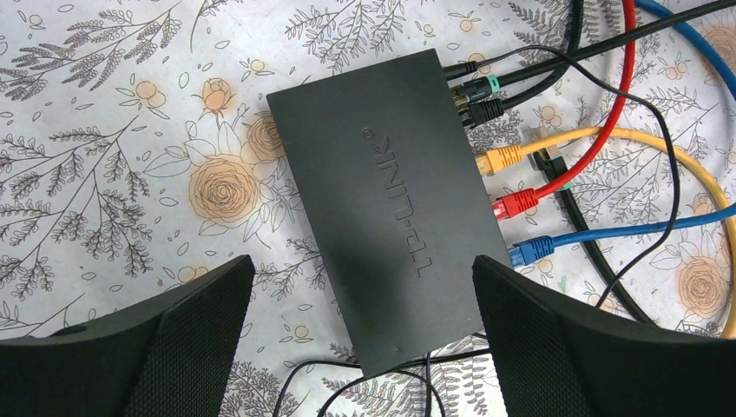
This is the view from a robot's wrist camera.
What's the range from the camera to the spot at (397, 326)? (Unit: inches) -> 7.8 inches
How far back from the lens is the spot at (82, 102)? (Unit: inches) -> 8.1 inches
Find the distance between the spot at (620, 387) and the spot at (397, 326). (Unit: inches) -> 5.6 inches
The spot at (60, 94) — depth? (Unit: inches) -> 8.0 inches
How far is the spot at (82, 102) away from the spot at (60, 94)? (Unit: inches) -> 0.5 inches
Estimate, in the real 3D scene, the distance from the spot at (325, 313) to the spot at (627, 173). (Unit: inches) -> 8.9 inches
distance camera the spot at (325, 313)
(Unit: inches) -> 8.6 inches
